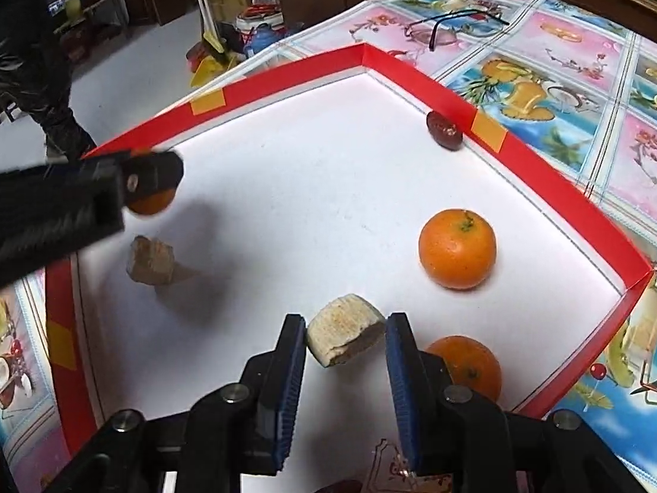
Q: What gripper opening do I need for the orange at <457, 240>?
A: 3.3 centimeters
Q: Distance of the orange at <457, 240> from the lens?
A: 14.1 centimeters
